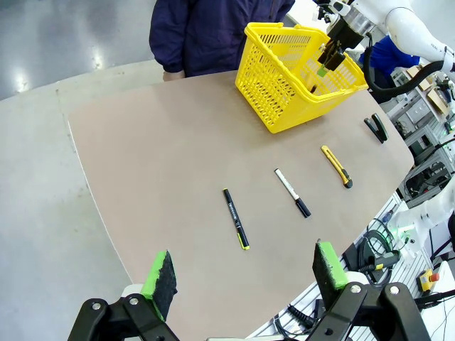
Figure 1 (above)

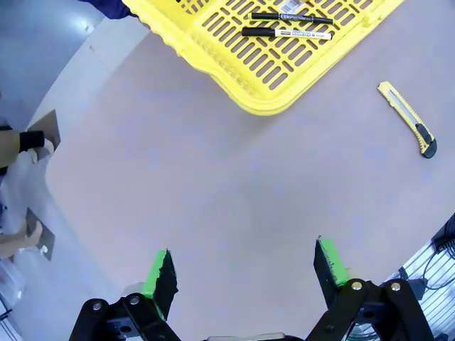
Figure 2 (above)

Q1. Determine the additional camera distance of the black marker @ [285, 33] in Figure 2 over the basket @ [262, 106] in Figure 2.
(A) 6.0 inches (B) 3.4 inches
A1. A

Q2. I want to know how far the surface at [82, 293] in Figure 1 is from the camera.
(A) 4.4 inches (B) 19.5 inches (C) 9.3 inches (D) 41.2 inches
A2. D

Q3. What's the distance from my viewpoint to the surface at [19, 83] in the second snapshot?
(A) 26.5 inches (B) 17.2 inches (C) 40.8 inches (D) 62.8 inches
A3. D

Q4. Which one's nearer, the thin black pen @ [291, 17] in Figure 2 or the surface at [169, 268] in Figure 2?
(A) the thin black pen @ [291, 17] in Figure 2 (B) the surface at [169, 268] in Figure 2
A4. B

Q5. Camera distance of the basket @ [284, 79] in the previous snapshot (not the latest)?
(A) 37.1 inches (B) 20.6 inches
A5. B

